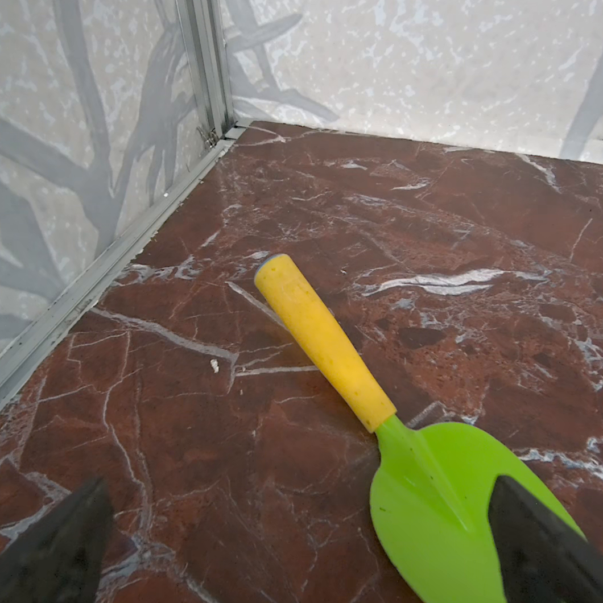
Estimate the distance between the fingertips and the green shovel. 0.110 m
